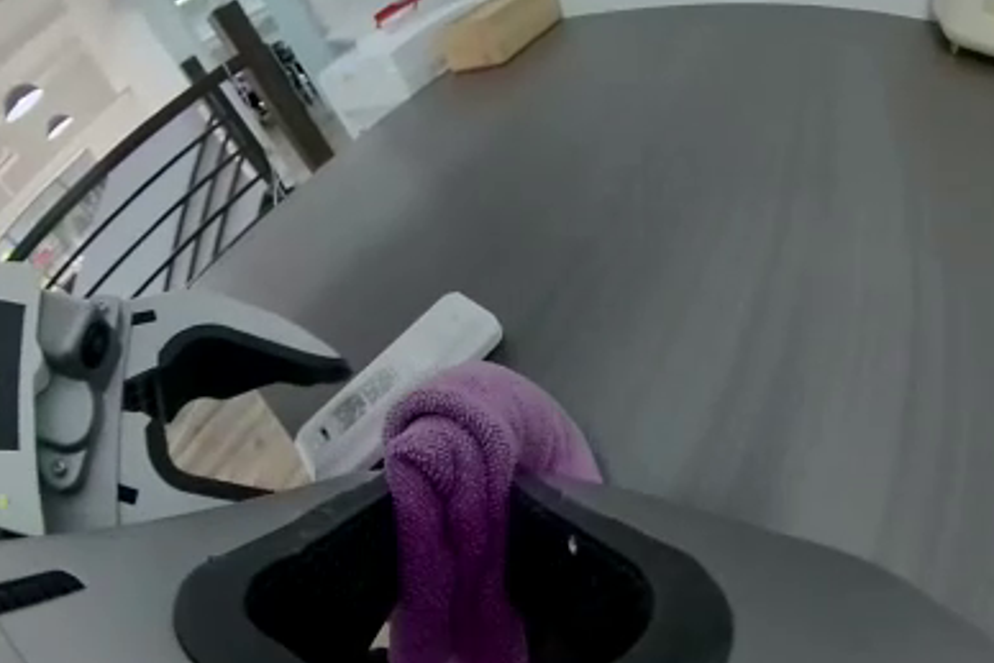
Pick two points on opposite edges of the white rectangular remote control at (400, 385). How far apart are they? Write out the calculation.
Physical size ≈ 12.9 cm
Endpoints: (310, 470), (482, 309)
Size in pixels = √((482 − 310)² + (470 − 309)²) = 236 px
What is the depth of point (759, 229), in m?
0.194
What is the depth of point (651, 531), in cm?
6.4
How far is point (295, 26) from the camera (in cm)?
353.0
